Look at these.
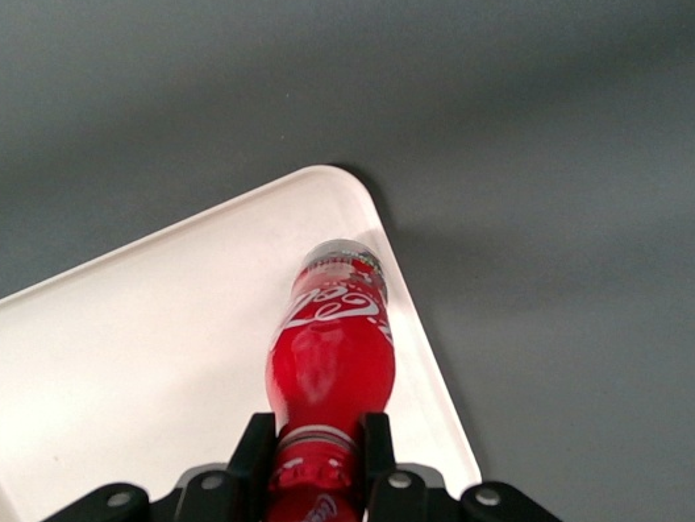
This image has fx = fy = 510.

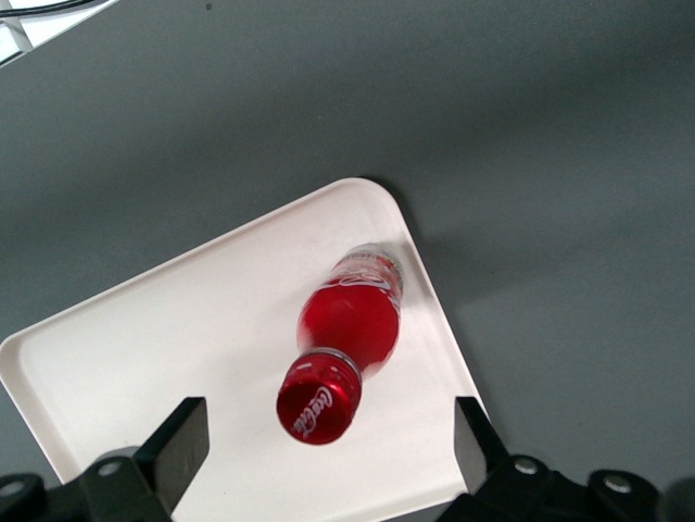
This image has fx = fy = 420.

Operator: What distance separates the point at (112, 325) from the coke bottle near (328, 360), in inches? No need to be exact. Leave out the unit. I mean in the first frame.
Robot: 10
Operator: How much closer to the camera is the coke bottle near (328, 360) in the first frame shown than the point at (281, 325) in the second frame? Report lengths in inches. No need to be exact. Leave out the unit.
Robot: 6
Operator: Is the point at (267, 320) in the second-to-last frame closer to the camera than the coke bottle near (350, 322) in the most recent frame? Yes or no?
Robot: no
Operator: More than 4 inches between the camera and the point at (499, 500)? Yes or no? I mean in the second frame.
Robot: no
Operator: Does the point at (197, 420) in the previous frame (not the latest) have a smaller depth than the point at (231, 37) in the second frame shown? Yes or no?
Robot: no
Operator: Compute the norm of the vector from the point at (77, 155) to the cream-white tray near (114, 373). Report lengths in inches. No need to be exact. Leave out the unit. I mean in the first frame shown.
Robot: 6
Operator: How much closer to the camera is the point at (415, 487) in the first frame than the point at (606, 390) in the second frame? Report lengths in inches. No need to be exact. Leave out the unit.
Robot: 8
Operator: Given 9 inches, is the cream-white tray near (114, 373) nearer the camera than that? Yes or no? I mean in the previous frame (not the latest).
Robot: no
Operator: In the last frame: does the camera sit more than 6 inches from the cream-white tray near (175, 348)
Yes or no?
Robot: yes
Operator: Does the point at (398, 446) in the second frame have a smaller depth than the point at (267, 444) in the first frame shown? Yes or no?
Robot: no
